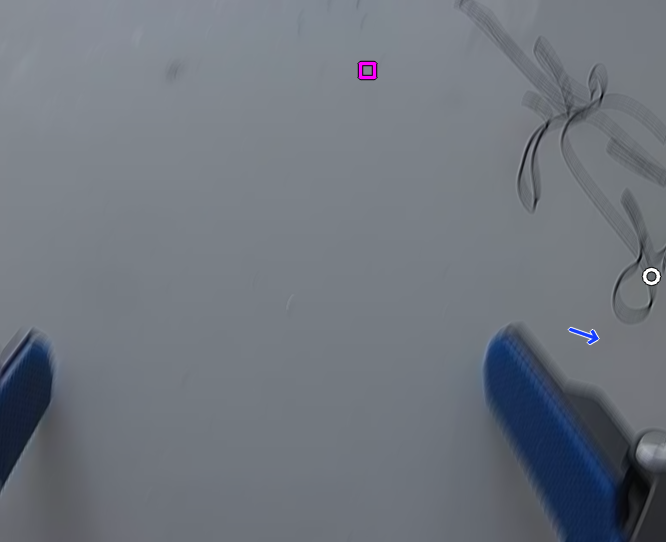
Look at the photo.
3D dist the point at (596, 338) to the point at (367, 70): 112 millimeters
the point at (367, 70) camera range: 171 millimeters
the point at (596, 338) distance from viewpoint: 132 millimeters
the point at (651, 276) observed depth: 143 millimeters
